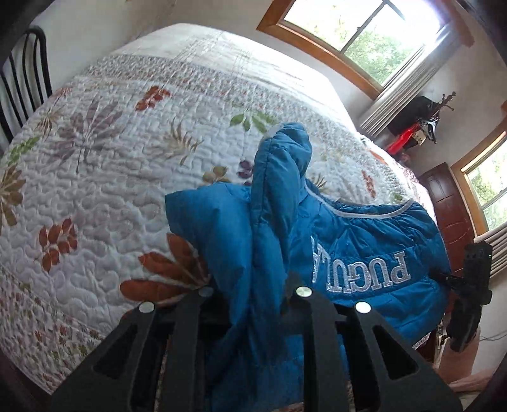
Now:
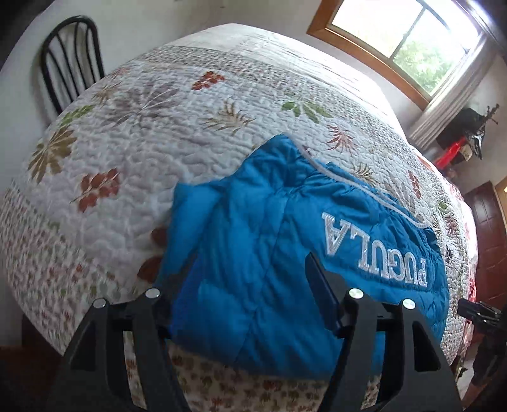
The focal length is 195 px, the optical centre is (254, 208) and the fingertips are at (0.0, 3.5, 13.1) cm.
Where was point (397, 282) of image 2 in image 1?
[361, 294]
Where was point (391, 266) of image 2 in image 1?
[353, 280]
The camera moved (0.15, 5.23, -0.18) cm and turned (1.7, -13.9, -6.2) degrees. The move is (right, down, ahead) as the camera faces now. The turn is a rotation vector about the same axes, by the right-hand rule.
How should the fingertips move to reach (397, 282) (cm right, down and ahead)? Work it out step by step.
Same point in image 1: (361, 294)
Lens distortion: significant, but it mostly cancels in the depth
With the camera's turn undone = (361, 294) rotated by (-1.7, 13.9, 6.2) degrees = (423, 334)
Shift in y = 334 - 282 = 52 px
Pixels from centre = 334 - 208 = 126 px
Depth = (focal length × move down - pixels from centre × move ahead) / shift = (195 × 5.23 - 126 × (-0.18)) / 52 = (1019.85 - (-22.68)) / 52 = 1042.53 / 52 = 20.0 cm
Right of the camera ≈ 19.6 cm
Down from the camera ≈ 10.2 cm
From the fingertips = (right, down, depth) - fingertips = (19.6, 10.2, 20.0) - (0.0, 3.5, 13.1) = (19.6, 6.7, 6.9) cm
Between the fingers? no
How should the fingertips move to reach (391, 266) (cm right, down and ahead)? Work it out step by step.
Same point in image 1: (353, 280)
Lens distortion: significant, but it mostly cancels in the depth
With the camera's turn undone = (353, 280) rotated by (-1.7, 13.9, 6.2) degrees = (413, 315)
Shift in y = 315 - 266 = 49 px
Pixels from centre = 315 - 208 = 107 px
Depth = (focal length × move down - pixels from centre × move ahead) / shift = (195 × 5.23 - 107 × (-0.18)) / 49 = (1019.85 - (-19.26)) / 49 = 1039.11 / 49 = 21.2 cm
Right of the camera ≈ 18.9 cm
Down from the camera ≈ 8.1 cm
From the fingertips = (right, down, depth) - fingertips = (18.9, 8.1, 21.2) - (0.0, 3.5, 13.1) = (18.9, 4.6, 8.1) cm
Between the fingers? no
